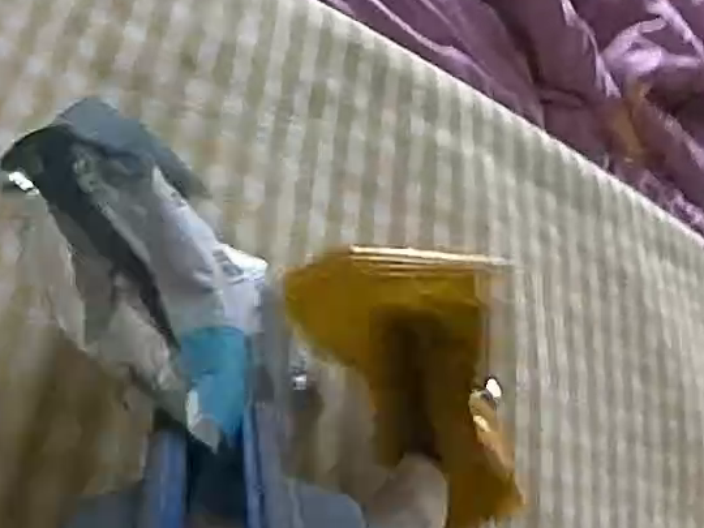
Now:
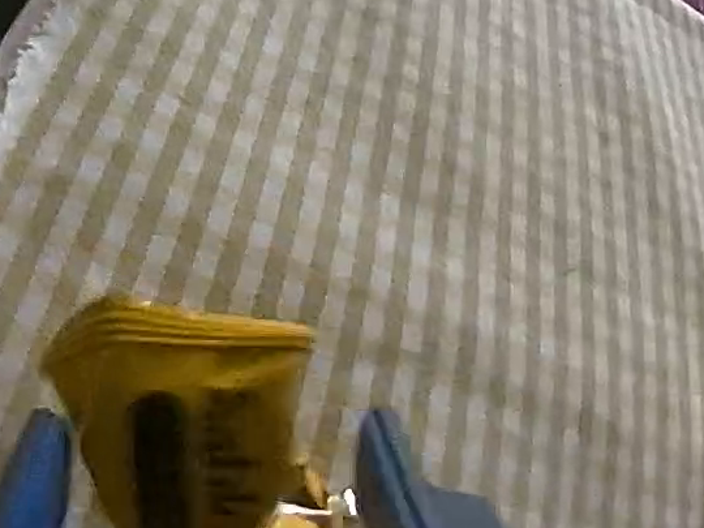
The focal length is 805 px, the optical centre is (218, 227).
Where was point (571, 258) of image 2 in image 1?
out of view
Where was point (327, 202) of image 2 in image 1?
out of view
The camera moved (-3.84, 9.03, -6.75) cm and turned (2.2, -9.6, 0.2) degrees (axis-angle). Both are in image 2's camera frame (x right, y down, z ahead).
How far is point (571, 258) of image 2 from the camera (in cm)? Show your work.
Match in image 1: out of view, so can't triangulate
Estimated depth ≈ 21.5 cm
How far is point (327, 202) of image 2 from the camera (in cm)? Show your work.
Match in image 1: out of view, so can't triangulate
Estimated depth ≈ 19.4 cm
